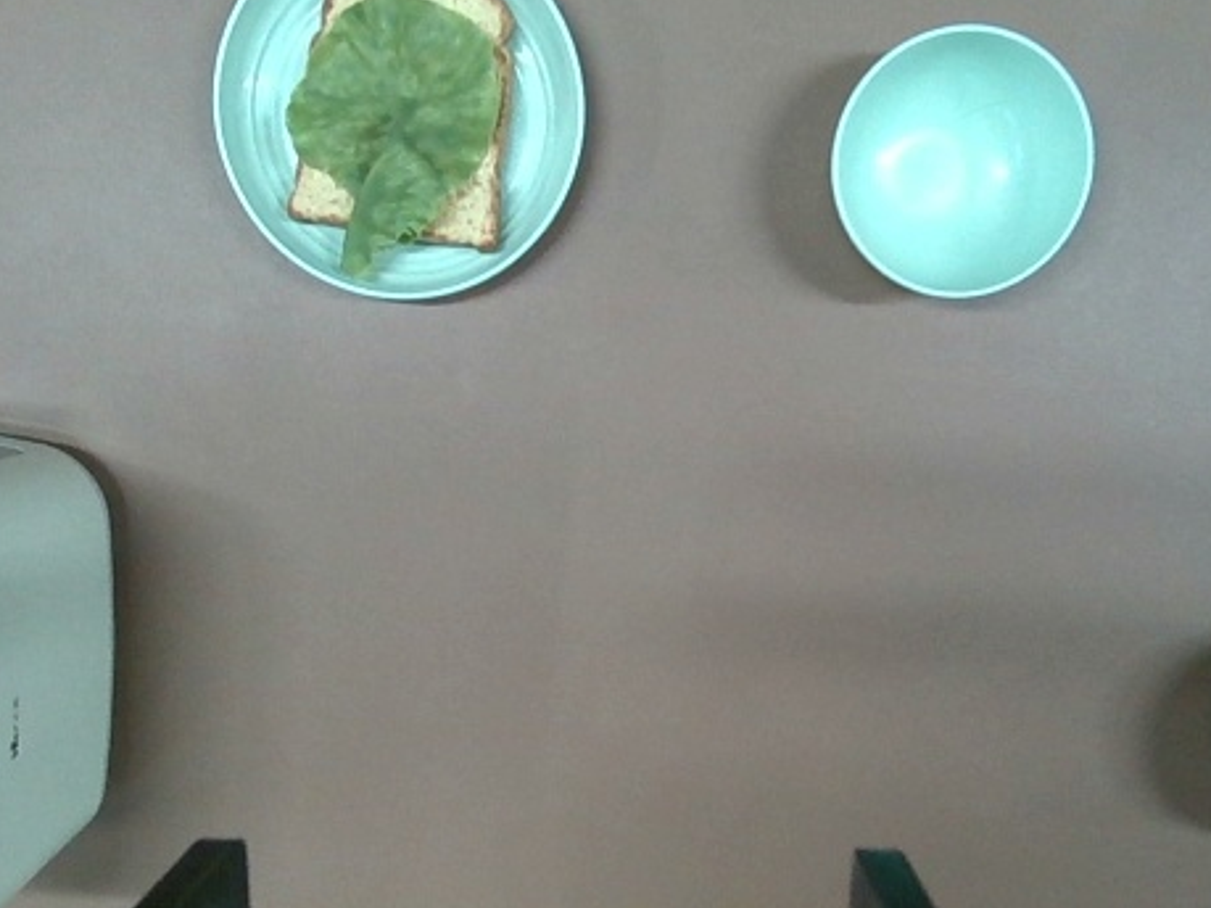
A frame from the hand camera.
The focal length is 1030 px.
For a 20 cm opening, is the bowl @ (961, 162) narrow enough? Yes
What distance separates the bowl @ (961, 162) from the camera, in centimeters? 56.4
